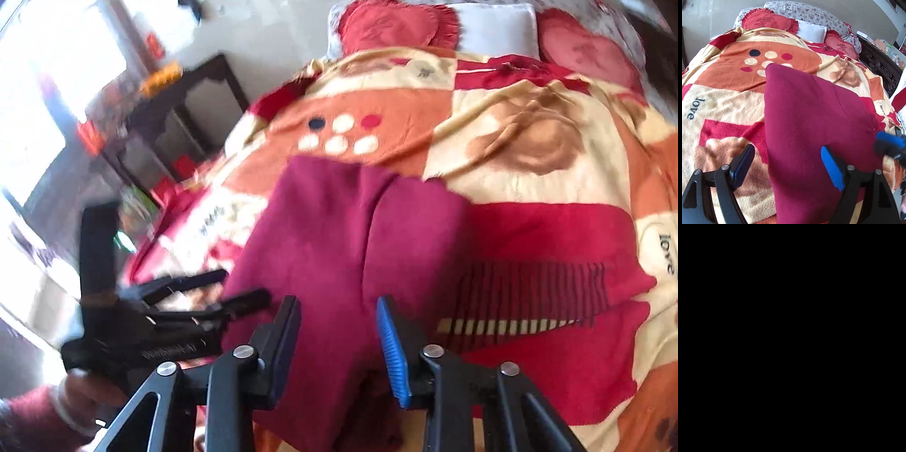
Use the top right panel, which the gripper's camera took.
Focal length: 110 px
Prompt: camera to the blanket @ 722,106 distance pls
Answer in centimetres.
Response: 17.0

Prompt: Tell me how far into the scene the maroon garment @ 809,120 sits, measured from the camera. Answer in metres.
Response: 0.136

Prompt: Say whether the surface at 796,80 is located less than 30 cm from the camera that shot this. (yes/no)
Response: Yes

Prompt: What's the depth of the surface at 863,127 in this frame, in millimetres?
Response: 153

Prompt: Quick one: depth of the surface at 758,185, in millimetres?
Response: 114

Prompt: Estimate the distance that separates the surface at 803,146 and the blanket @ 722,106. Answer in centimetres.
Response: 16.5

